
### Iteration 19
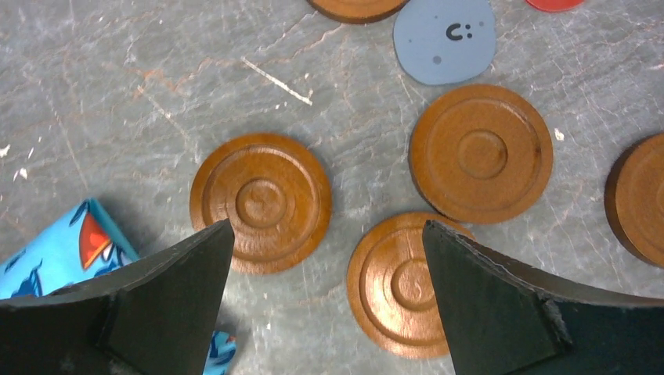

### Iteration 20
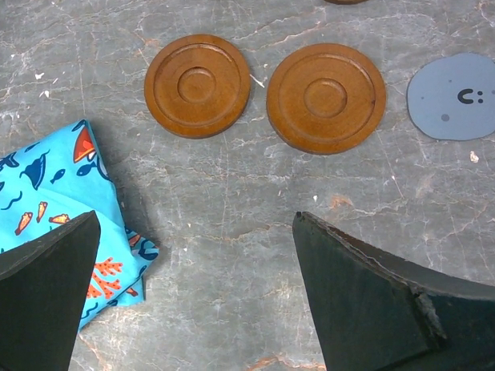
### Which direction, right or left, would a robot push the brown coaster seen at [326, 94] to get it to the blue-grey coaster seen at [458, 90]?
right

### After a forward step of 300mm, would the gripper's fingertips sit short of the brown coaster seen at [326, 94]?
no

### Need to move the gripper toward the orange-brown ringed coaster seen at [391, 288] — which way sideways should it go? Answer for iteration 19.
right

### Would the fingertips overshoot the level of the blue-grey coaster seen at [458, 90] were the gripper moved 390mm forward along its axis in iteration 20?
yes

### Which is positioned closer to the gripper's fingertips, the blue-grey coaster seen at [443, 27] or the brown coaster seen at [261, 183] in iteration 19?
the brown coaster

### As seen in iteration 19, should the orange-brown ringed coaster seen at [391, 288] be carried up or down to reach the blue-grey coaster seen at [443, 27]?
up

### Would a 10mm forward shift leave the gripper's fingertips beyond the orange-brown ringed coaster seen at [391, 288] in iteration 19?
no

